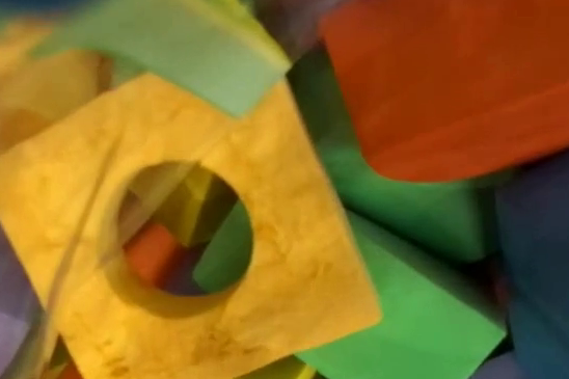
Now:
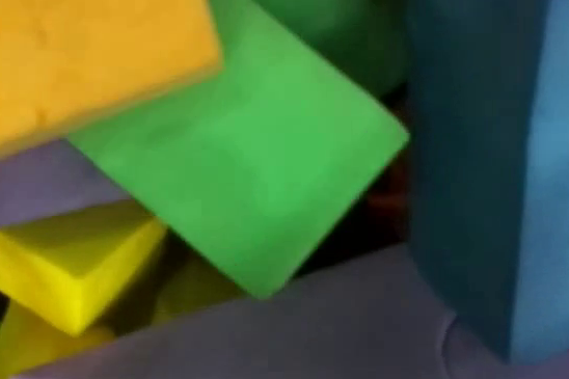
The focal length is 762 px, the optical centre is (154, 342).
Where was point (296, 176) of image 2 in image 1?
[431, 360]
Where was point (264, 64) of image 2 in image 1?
[404, 295]
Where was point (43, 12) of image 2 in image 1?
[270, 301]
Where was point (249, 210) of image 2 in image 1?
out of view
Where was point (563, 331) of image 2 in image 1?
out of view
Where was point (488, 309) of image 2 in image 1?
out of view
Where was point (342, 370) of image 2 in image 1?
out of view
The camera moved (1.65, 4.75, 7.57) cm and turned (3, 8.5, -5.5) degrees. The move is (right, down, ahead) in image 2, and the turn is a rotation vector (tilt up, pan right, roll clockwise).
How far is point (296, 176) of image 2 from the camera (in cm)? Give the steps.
In image 1: (431, 360)
Lens distortion: small
Corrected for the turn = (431, 360) rotated by (-3, -8.5, 5.5) degrees = (305, 419)
Disparity in y = 419 - 176 = 243 px
Pixels from centre = 419 - 342 = 77 px
Depth = (focal length * move down - pixels from centre * move ahead) / disparity = (762 * 4.75 - 77 * 7.57) / 243 = (3619.5 - 582.89) / 243 = 3036.61 / 243 = 12.5 cm
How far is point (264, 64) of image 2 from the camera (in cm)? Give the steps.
In image 1: (404, 295)
Lens distortion: small
Corrected for the turn = (404, 295) rotated by (-3, -8.5, 5.5) degrees = (285, 354)
Disparity in y = 354 - 64 = 290 px
Pixels from centre = 354 - 342 = 12 px
Depth = (focal length * move down - pixels from centre * move ahead) / disparity = (762 * 4.75 - 12 * 7.57) / 290 = (3619.5 - 90.84) / 290 = 3528.66 / 290 = 12.2 cm
